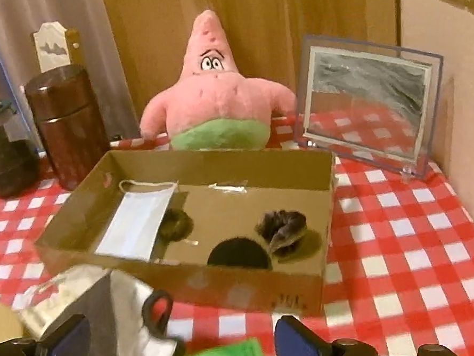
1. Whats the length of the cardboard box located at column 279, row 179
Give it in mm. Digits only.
344
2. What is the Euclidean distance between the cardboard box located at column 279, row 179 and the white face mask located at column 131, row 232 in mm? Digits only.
212
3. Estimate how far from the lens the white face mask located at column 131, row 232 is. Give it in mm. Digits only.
531
